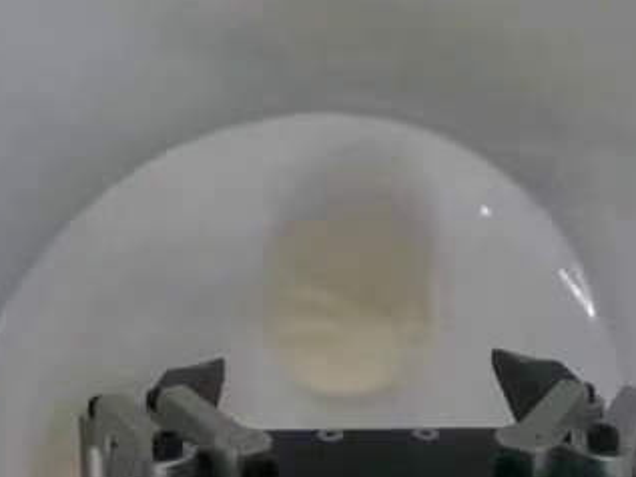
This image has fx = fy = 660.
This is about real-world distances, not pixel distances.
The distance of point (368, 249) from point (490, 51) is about 128 mm.
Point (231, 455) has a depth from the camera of 152 mm.
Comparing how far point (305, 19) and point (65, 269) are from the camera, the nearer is point (65, 269).
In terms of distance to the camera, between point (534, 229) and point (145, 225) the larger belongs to point (534, 229).
